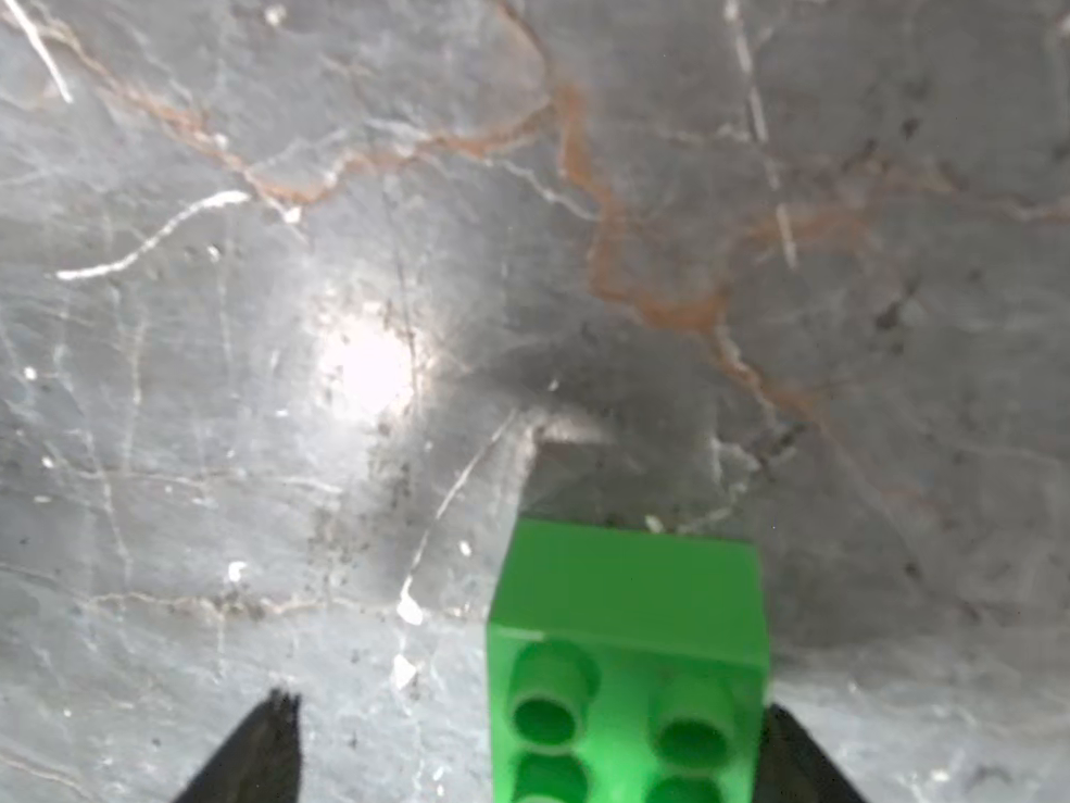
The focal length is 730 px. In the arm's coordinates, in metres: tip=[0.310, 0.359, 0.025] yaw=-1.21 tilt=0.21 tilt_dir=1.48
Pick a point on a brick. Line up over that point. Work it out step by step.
Brick: pixel (627, 743)
Where the gripper would land: (536, 742)
Error right in the image: about 0.012 m
Error up in the image: about 0.009 m
Image right, in the arm's axes = (cos(yaw), sin(yaw)) = (cos(-1.21), sin(-1.21)) = (0.353, -0.936)
Image up, in the arm's axes = (-sin(yaw), cos(yaw)) = (0.936, 0.353)
Move = error right * image right + error up * image up = 0.012 * (0.353, -0.936) + 0.009 * (0.936, 0.353) = (0.013, -0.008) m
Goal = tip + move = (0.310, 0.359) + (0.013, -0.008) = (0.323, 0.351) m
Length of the move = sqrt(0.013^2 + (-0.008)^2) = 0.015 m
Lined up before moving (within 0.02 m)? 0.015 < 0.02, so yes
